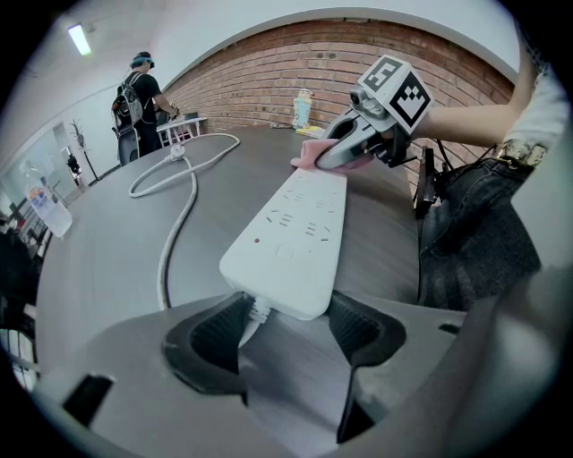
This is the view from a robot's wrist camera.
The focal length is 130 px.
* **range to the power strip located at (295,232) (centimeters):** 11.9
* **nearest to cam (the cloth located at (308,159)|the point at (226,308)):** point at (226,308)
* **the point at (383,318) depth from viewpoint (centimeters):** 4.8
